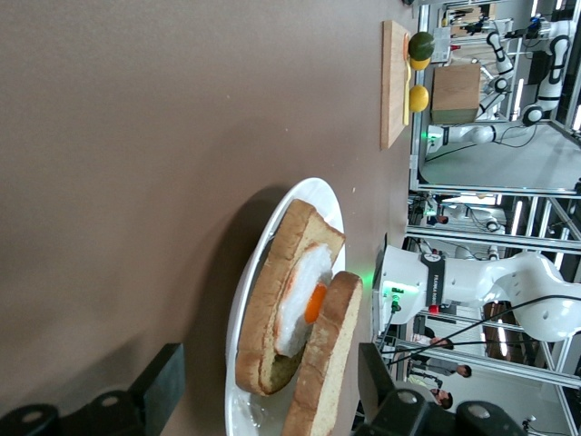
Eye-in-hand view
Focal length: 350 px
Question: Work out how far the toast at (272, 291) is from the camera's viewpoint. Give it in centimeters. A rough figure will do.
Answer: Approximately 23 centimeters.

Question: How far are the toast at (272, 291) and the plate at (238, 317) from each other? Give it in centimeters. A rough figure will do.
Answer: Approximately 6 centimeters.

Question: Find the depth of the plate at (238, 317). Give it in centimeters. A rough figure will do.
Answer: Approximately 17 centimeters.

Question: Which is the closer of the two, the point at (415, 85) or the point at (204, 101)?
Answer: The point at (204, 101).

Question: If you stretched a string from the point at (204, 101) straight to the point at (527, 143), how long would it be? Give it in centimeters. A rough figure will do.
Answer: Approximately 290 centimeters.

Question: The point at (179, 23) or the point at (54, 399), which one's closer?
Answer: The point at (54, 399).

